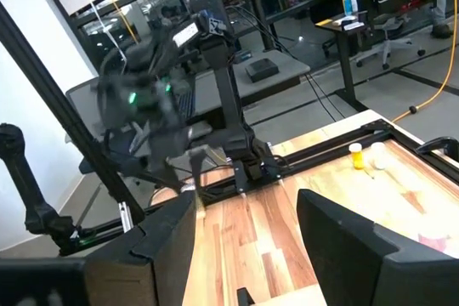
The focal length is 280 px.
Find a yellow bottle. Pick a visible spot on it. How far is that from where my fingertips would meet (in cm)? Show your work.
Where the fingertips would meet: pixel (251, 199), depth ~ 10.9 cm
Yellow bottle: pixel (356, 148), depth ~ 65.3 cm
Ahead = object depth - fingertip depth = 65.3 - 10.9 = 54.4 cm
Right of the fingertips ~ 30.3 cm
Down from the fingertips ~ -2.9 cm
Distance = sqrt(ahead**2 + right**2 + down**2) = sqrt(54.4**2 + 30.3**2 + (-2.9)**2) = 62.3 cm
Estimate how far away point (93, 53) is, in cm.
346.0
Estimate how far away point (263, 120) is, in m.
3.107
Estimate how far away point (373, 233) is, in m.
0.069
